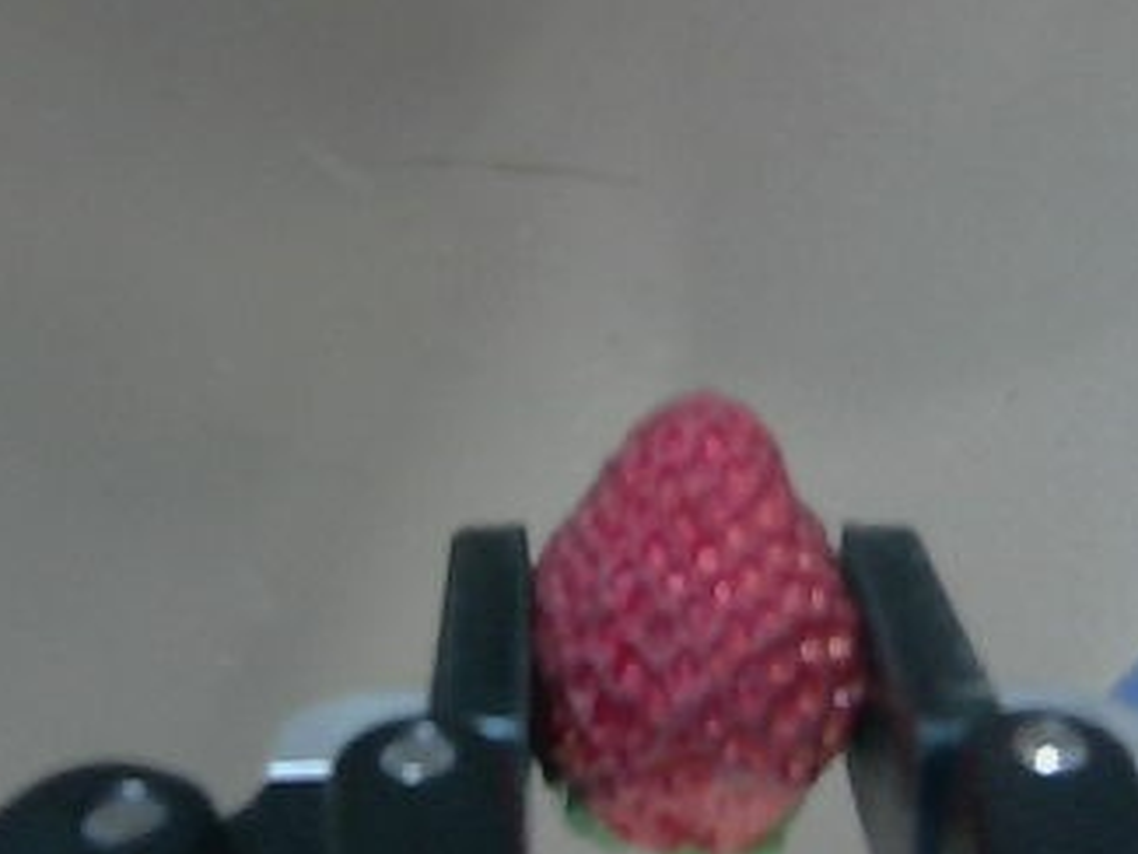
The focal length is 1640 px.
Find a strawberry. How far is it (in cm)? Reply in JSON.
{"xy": [695, 614], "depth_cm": 13.6}
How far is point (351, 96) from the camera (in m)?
0.20
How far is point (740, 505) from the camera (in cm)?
14.1
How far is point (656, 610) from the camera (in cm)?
13.7
